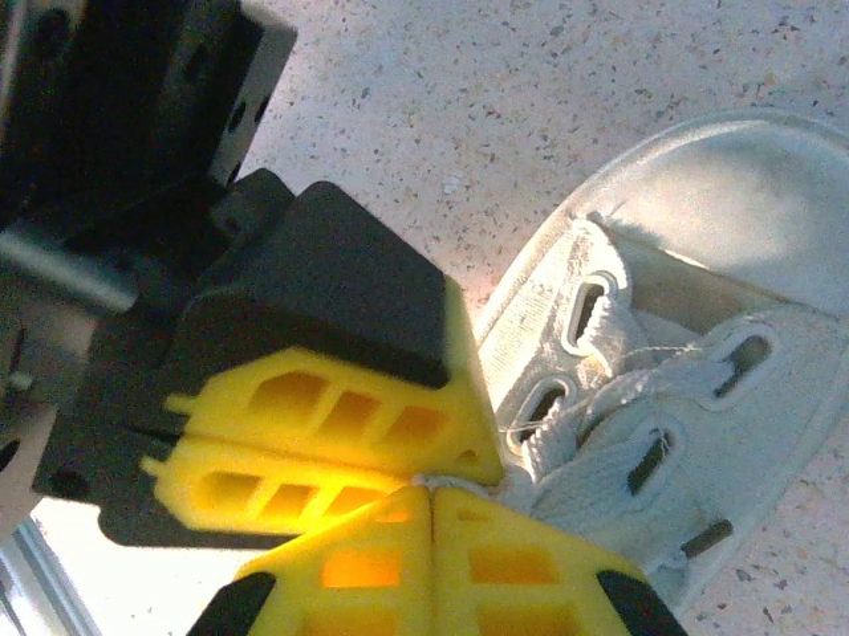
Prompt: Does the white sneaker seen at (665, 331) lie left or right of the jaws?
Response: Right

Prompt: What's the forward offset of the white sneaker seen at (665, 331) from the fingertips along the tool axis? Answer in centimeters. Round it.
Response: 5 cm

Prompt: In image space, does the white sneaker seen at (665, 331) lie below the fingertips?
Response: No

